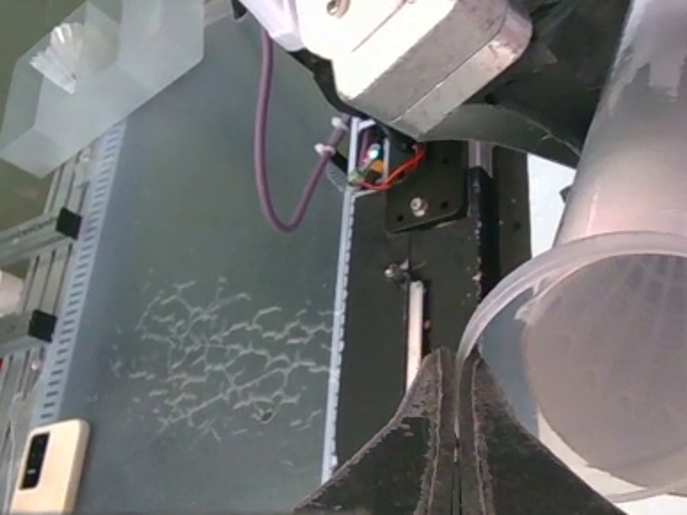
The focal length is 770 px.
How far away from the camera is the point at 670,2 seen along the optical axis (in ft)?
0.86

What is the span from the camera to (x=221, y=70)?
864 mm

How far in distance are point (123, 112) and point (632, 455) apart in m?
0.87

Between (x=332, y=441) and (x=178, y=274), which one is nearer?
(x=332, y=441)

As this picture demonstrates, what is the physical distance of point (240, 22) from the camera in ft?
2.89

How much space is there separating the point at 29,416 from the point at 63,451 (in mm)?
97

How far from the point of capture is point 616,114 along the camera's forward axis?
0.20m

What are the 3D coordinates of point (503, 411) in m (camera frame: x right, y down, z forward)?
(0.023, 0.022, 0.108)

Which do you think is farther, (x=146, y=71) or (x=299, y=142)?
(x=146, y=71)

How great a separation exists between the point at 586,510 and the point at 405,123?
0.12 meters

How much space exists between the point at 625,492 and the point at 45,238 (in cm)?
85.2

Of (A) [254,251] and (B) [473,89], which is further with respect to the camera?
(A) [254,251]

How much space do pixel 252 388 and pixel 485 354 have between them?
0.49 metres

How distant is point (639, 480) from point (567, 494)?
0.09m

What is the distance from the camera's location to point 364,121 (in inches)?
27.06

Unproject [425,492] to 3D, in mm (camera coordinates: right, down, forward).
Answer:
(9, 25, 81)

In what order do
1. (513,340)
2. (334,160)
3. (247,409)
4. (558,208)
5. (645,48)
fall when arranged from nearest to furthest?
1. (513,340)
2. (645,48)
3. (558,208)
4. (247,409)
5. (334,160)

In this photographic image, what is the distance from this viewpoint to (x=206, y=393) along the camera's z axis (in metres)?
0.66

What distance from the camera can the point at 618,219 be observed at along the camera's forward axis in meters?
0.15

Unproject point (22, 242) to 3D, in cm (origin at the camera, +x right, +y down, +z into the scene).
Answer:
(-35.7, -1.6, 93.2)

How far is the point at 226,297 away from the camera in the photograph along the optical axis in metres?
0.70

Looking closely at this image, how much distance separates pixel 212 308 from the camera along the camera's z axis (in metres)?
0.70

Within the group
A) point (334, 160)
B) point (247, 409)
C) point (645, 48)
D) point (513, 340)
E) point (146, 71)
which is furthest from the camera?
point (146, 71)
